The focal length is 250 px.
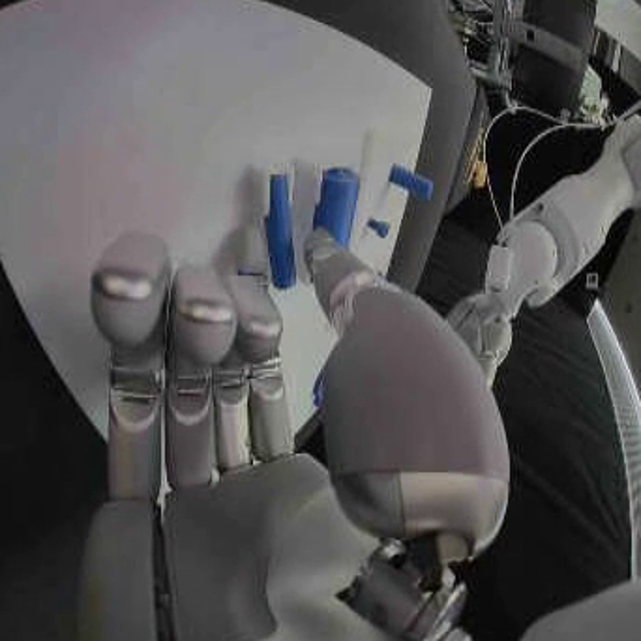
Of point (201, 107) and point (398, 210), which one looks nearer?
point (201, 107)

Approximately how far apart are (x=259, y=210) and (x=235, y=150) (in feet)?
0.108

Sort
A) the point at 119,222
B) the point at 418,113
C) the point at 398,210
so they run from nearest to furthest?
the point at 119,222 → the point at 418,113 → the point at 398,210

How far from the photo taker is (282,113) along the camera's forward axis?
0.114m

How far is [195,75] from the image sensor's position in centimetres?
7.3

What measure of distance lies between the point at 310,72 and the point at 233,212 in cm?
7.8

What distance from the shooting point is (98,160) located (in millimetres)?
59

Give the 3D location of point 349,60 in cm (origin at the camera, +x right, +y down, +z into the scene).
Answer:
(2.3, -13.5, 13.1)

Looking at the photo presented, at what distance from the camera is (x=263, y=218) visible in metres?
0.138

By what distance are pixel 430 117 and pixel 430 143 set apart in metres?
0.044

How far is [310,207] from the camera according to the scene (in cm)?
16.5

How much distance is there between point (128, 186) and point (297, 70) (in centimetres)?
9.6

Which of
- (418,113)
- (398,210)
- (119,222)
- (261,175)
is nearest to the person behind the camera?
(119,222)

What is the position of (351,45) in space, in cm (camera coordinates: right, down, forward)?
(2.4, -14.1, 12.6)

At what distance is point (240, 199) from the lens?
0.120 meters

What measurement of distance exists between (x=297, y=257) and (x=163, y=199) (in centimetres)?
10.2

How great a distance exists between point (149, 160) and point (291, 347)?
6.92 inches

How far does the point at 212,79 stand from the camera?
79 mm

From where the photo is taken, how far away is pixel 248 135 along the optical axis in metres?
0.105

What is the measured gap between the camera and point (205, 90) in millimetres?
79

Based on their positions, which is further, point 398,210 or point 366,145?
point 398,210

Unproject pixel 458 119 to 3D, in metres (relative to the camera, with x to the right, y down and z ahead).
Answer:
(0.295, -0.328, 0.422)

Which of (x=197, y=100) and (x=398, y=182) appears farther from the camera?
(x=398, y=182)
